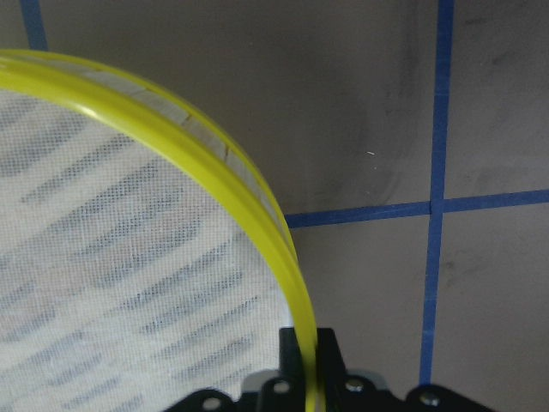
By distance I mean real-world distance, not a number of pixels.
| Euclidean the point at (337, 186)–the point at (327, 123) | 1.7 in. |
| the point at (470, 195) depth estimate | 11.0 in. |
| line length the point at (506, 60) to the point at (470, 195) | 3.5 in. |
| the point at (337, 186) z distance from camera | 10.6 in. |
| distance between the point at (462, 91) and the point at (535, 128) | 2.4 in. |
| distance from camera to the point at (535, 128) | 10.6 in. |
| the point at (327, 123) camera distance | 10.0 in. |
